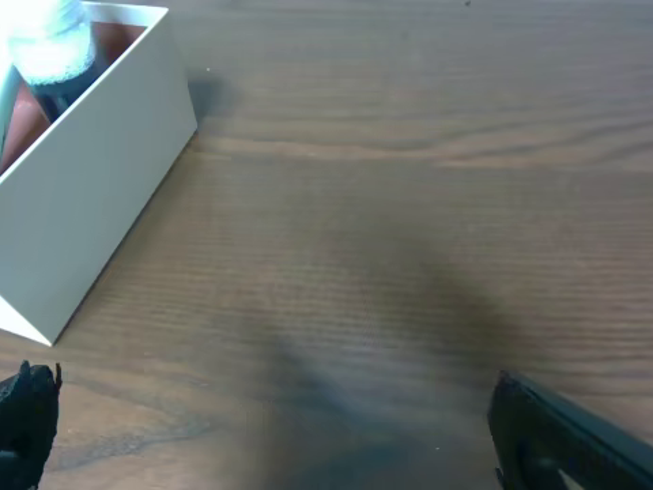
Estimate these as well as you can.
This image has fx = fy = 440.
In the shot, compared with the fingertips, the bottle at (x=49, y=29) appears higher.
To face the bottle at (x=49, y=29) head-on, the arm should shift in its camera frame up.
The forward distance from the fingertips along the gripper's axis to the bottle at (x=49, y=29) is 17.7 cm.
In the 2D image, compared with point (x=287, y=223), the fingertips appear lower.
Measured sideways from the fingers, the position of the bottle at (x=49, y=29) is 11.5 cm left.
